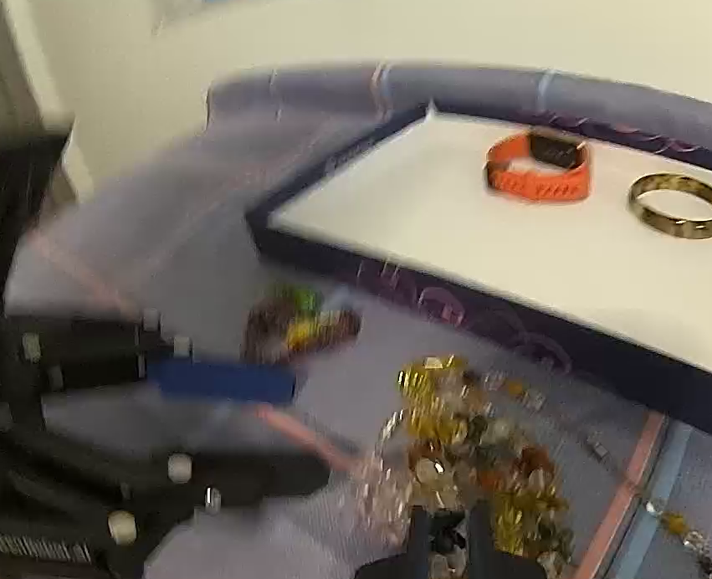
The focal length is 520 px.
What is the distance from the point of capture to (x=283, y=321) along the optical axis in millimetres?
250

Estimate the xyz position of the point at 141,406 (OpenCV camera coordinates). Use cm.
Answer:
(-11.0, 5.3, 23.9)

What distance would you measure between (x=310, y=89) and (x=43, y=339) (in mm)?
453

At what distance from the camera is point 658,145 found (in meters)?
0.275

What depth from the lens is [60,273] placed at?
1.307 feet

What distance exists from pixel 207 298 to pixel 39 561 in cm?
20.9

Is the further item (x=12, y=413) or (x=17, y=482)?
(x=12, y=413)

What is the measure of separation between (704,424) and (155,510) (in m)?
0.182

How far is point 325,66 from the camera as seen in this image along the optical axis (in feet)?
1.771

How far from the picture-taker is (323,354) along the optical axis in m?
0.233

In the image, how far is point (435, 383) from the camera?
19.6cm

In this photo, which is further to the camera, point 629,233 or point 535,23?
point 535,23

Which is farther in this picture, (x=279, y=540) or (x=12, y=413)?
(x=279, y=540)

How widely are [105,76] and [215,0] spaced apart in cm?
49.4

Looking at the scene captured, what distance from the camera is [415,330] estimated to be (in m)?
0.231

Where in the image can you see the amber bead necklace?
[484, 468]

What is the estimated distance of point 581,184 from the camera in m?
0.274

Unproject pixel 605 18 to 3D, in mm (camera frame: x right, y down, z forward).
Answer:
(176, -220, 324)
